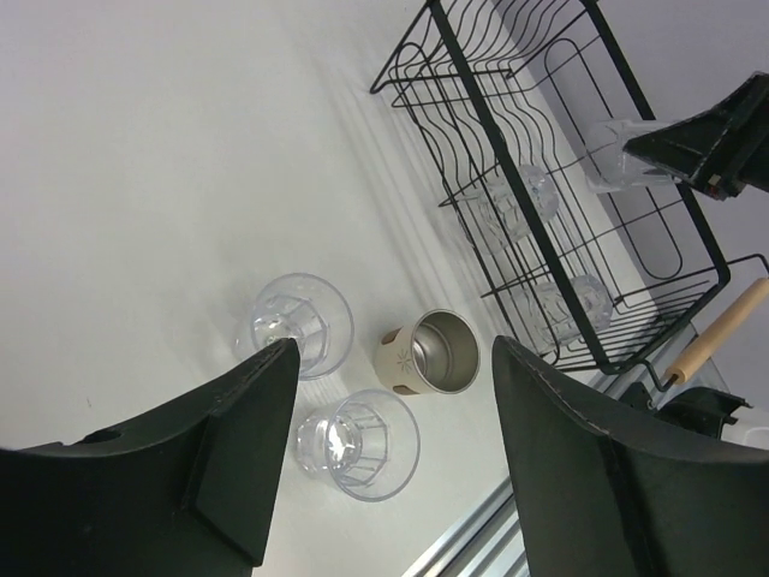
<question>Distance of the rack from the lens, in centimeters? Number only.</question>
<answer>71</answer>
<question>Distance of the tan cup from the lens, in centimeters? Number only.</question>
<answer>48</answer>
<question>Estimate the tan cup's real width, not how big it looks in the image. In centimeters, please. Number only.</question>
<answer>10</answer>
